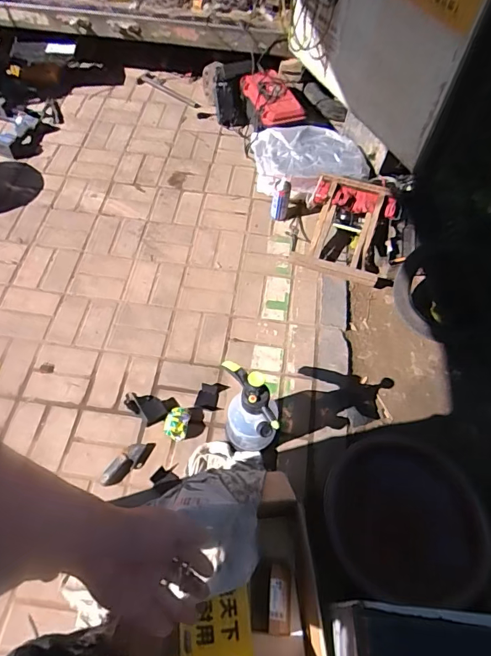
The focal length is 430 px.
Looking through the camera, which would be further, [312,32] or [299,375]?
[312,32]

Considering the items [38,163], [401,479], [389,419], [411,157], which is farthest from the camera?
[38,163]

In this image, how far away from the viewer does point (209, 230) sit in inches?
67.59

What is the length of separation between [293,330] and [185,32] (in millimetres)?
1611

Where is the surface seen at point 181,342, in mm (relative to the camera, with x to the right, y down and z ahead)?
(-213, 50, 1427)

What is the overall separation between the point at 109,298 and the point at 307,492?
90.9cm

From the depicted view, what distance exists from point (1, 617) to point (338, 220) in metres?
1.636

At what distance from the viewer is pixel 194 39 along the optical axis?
6.833 feet

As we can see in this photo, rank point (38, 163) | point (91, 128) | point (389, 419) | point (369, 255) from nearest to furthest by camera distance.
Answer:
point (389, 419) → point (369, 255) → point (38, 163) → point (91, 128)

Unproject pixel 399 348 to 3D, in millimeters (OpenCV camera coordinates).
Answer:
(524, 70, 1478)

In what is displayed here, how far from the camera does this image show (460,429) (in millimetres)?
1308

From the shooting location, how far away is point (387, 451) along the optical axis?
1151mm

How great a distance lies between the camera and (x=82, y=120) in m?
2.111

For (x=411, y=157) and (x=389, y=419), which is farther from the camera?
(x=411, y=157)

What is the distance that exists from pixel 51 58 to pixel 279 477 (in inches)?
90.02

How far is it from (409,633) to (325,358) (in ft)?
2.777

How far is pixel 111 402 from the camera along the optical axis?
1303 millimetres

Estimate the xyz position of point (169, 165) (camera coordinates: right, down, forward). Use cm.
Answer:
(-33.9, -72.7, 192.5)

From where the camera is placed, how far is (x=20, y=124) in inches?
76.92

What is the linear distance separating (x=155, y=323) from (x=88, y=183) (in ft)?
2.559

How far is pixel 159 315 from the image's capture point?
4.867 feet

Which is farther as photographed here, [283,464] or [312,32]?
[312,32]

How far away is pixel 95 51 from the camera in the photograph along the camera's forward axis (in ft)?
7.230
